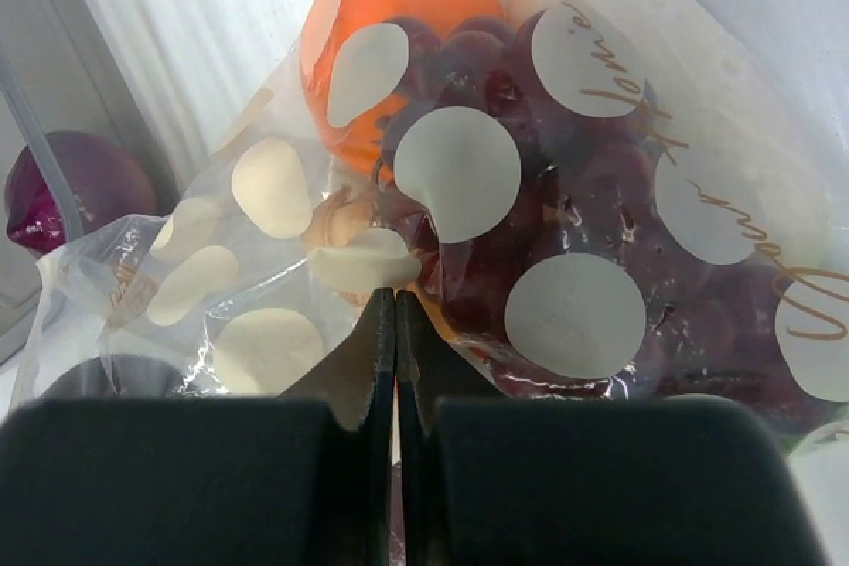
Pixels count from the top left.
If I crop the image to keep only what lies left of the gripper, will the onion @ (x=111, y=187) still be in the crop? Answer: Yes
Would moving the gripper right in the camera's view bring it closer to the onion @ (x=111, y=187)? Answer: No
